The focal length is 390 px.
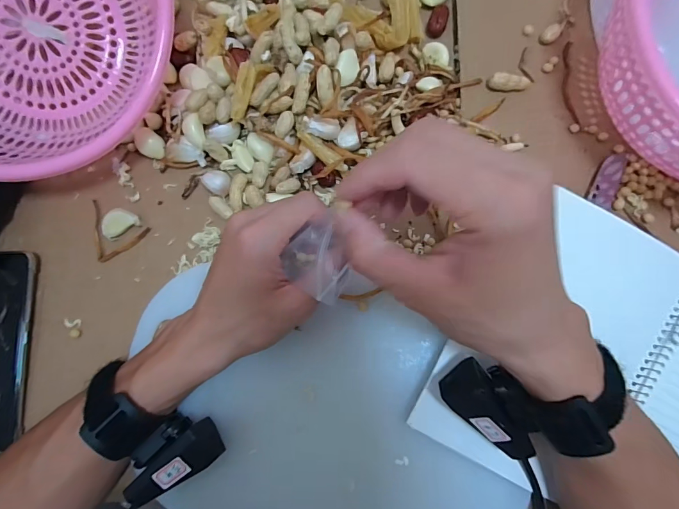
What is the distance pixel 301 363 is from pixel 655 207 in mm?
317

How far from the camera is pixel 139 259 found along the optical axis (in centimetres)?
33.4

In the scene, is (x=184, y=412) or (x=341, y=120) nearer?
(x=184, y=412)

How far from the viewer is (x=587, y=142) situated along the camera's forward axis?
35.6cm

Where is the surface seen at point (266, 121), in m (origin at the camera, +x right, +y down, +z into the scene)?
(-0.063, -0.113, 0.335)

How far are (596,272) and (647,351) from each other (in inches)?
2.74

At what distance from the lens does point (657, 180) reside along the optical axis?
1.139ft

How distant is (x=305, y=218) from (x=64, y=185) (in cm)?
25.0

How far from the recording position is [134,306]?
1.043ft

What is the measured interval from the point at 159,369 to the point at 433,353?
0.20 meters

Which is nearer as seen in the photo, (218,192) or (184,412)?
(184,412)

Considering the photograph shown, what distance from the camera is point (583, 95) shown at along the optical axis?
36.7 centimetres

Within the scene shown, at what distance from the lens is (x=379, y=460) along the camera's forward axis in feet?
0.97

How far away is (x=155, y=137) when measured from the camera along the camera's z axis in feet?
1.11

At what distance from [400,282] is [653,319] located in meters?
0.25

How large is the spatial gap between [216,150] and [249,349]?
18.0cm

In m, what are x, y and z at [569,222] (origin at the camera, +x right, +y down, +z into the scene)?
(0.175, -0.024, 0.316)

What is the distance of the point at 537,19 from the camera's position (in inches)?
14.86

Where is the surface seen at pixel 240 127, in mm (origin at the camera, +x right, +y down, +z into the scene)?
(-89, -113, 348)

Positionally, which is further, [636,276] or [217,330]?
[636,276]

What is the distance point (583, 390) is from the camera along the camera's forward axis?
0.21 m
